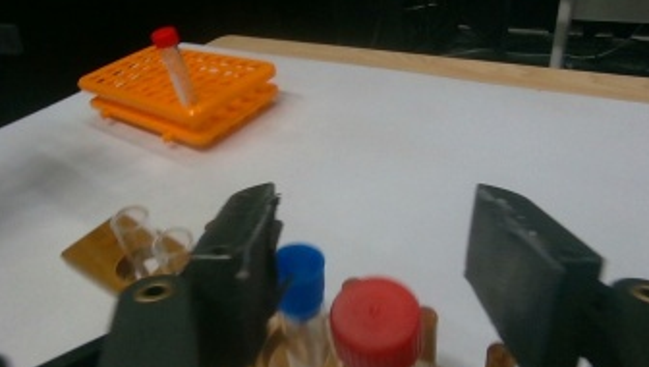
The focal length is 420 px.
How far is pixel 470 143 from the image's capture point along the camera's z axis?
0.365 meters

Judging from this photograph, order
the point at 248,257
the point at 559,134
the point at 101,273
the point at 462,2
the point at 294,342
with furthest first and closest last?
the point at 462,2, the point at 559,134, the point at 101,273, the point at 294,342, the point at 248,257

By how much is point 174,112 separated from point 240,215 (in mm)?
354

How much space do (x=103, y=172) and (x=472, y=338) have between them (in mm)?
383

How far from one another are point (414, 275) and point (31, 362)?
0.245 meters

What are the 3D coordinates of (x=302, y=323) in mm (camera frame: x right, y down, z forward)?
(-6, 40, 120)

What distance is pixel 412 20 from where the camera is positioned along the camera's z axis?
1821 mm

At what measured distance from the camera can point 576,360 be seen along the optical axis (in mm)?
69

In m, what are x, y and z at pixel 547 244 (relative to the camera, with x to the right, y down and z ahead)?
(0.038, 0.010, 0.070)

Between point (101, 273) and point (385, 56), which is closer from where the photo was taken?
point (101, 273)

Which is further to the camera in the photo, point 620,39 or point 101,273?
point 620,39

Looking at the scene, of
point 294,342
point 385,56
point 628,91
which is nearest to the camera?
point 294,342

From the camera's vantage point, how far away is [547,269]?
0.067 metres

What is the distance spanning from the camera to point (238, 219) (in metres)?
0.086

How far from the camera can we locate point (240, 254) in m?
0.073

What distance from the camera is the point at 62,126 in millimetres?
546

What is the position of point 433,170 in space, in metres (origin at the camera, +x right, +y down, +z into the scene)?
(0.090, -0.010, 0.343)

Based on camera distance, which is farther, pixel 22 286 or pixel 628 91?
pixel 628 91

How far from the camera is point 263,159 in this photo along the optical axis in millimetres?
401

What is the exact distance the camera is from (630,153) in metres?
0.319

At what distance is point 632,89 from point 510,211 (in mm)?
453

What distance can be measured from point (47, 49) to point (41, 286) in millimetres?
1008

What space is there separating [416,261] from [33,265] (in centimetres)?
29.9
